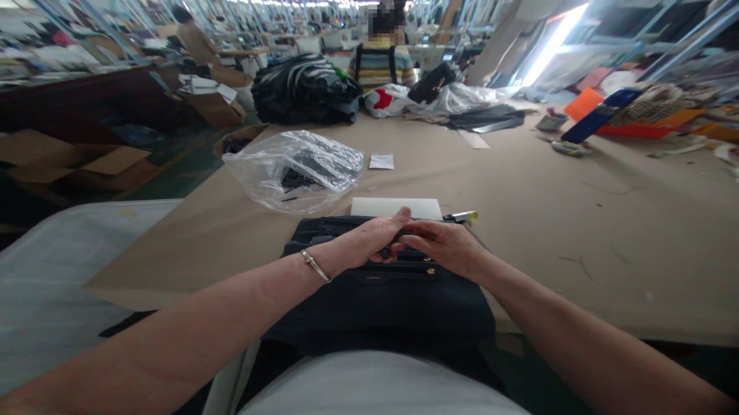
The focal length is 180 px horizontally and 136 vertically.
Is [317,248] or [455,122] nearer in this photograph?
[317,248]

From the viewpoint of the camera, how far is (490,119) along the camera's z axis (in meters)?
0.755

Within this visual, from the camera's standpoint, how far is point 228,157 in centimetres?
35.4

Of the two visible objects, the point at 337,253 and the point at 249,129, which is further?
the point at 249,129

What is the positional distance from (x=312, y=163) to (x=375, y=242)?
269 millimetres

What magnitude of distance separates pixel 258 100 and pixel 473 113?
888 millimetres

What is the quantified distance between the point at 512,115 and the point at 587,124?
25.3 cm

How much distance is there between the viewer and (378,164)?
56.7cm

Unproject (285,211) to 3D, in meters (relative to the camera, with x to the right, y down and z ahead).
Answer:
(-0.199, 0.005, 0.421)

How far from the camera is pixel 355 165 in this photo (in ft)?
1.605

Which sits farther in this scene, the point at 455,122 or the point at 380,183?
the point at 455,122

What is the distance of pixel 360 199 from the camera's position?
42.9 cm

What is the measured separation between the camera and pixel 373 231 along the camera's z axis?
216mm

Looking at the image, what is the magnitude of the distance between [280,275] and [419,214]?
305mm

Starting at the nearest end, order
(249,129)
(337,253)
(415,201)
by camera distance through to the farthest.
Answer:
(337,253) < (415,201) < (249,129)

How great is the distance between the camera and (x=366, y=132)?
72.4 cm

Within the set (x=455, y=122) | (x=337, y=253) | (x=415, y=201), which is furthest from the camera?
(x=455, y=122)

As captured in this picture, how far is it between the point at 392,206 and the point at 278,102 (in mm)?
731

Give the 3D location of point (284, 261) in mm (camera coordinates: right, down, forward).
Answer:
(-90, 72, 188)

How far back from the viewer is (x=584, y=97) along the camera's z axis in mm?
763

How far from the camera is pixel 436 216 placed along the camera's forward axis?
39.6 cm

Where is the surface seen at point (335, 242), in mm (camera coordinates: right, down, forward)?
(-41, 49, 206)

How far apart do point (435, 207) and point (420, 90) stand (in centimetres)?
73.7
